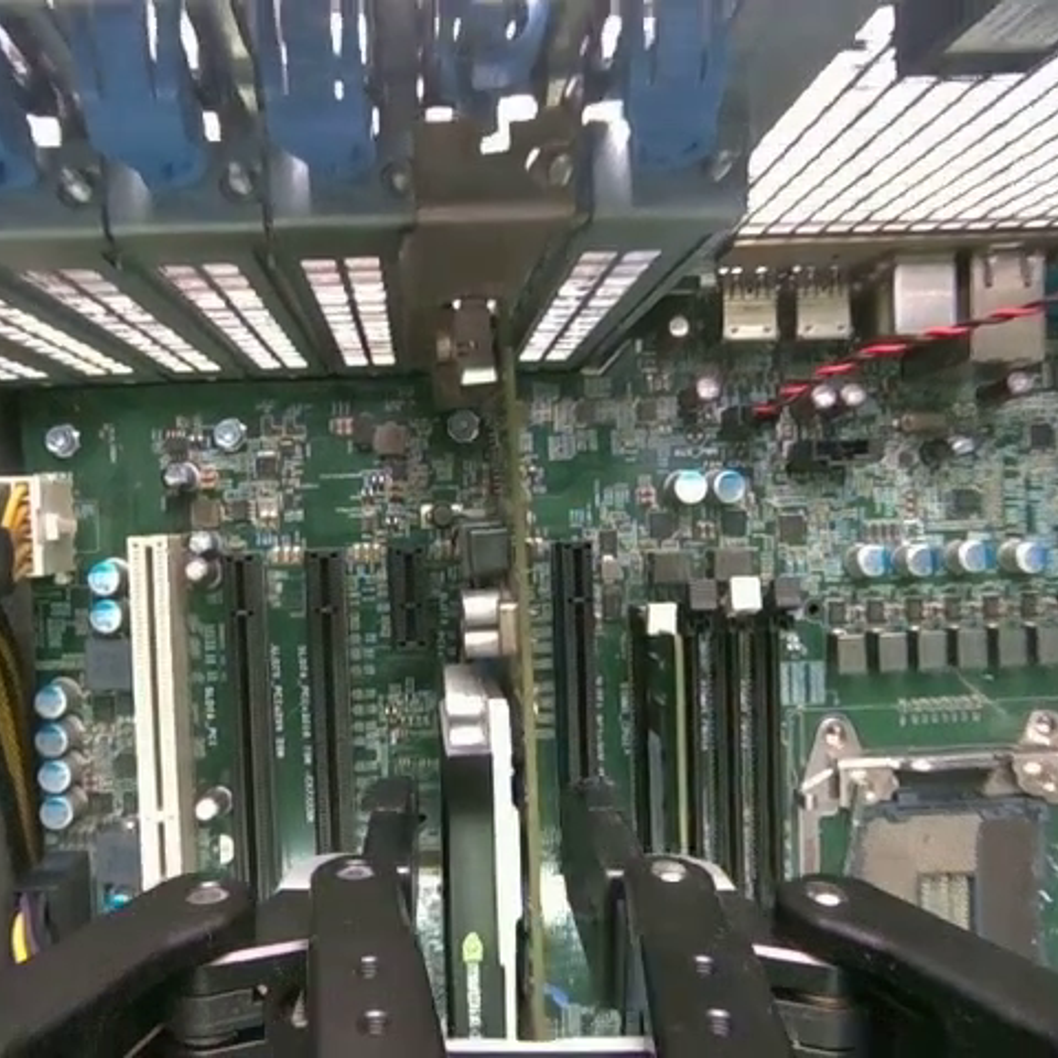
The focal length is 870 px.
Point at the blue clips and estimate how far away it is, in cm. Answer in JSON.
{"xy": [298, 91], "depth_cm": 9.6}
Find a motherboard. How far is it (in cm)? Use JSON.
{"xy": [298, 463], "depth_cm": 21.9}
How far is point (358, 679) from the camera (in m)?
0.219
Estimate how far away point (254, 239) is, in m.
0.115
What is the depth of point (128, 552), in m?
0.217
